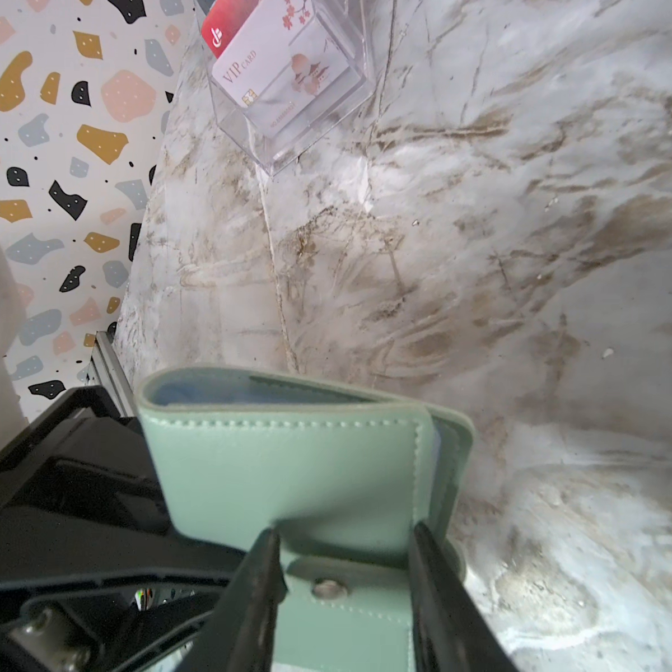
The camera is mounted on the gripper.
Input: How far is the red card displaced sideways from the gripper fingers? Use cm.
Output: 7.3 centimeters left
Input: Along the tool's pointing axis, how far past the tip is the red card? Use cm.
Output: 24.2 centimeters
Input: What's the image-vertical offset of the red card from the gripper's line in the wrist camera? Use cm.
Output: 14.4 centimeters up
